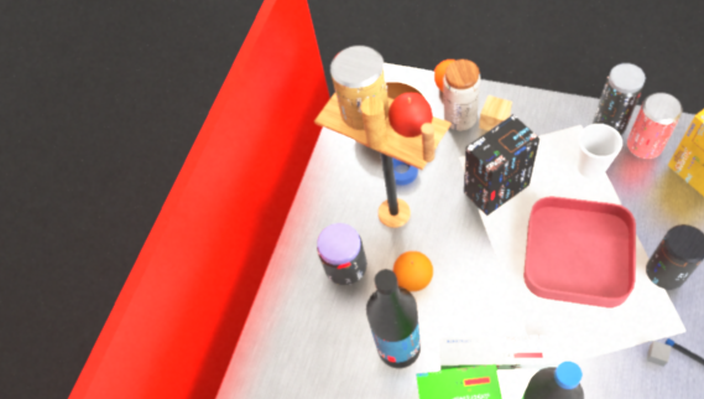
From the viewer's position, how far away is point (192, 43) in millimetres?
2357

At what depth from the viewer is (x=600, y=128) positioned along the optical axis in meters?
1.19

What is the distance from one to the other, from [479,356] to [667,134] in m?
0.53

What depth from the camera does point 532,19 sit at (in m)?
2.23

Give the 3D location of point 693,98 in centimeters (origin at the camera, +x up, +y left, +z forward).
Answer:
(30.6, -103.5, 199.8)

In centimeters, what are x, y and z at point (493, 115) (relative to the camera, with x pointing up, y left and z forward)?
(16.1, -27.2, 127.7)

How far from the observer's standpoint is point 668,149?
125.0 centimetres

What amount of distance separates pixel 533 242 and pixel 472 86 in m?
0.30

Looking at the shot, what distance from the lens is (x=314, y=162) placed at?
4.367 ft

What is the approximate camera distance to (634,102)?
1178 mm

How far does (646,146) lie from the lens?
1211 millimetres

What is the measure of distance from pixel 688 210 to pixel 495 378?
496mm

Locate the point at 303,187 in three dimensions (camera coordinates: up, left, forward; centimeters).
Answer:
(2.3, 9.6, 130.6)

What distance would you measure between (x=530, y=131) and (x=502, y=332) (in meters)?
0.34

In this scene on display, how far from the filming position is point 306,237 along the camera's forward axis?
4.108 ft

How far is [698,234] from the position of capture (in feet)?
3.38
